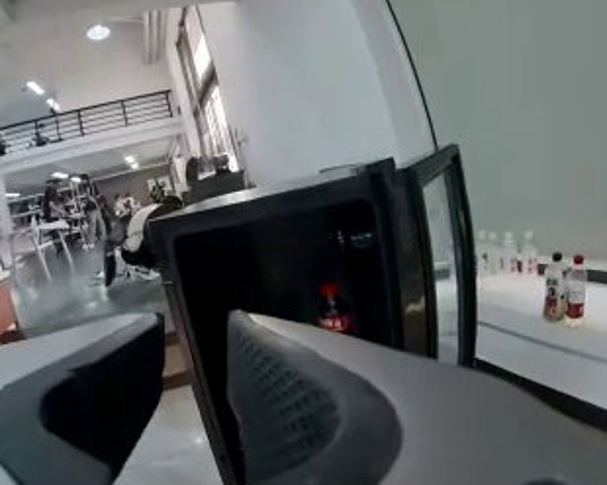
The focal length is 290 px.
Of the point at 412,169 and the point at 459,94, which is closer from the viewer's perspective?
the point at 412,169

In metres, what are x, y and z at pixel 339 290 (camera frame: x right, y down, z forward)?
(0.076, 0.100, 0.658)

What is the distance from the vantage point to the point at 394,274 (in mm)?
477

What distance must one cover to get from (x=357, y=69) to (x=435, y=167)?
1.309m

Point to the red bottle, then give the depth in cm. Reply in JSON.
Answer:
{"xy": [327, 308], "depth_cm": 66.9}

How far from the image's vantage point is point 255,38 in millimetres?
2193

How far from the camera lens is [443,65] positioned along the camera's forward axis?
1.372 m

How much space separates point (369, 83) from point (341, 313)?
1.315 m

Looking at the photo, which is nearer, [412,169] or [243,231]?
[412,169]

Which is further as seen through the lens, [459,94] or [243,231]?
[459,94]

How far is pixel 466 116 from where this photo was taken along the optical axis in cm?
140.9

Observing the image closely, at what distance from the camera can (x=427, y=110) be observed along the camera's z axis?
1.568 m

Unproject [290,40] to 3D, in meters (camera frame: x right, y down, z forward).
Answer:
(-0.003, -1.426, 1.847)

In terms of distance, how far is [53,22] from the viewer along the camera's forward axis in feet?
4.452

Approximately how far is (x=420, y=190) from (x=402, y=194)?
24mm

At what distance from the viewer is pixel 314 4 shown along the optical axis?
1523 mm

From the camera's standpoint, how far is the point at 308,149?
7.290 ft

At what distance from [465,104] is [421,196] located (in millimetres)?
1317

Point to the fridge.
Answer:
(286,249)
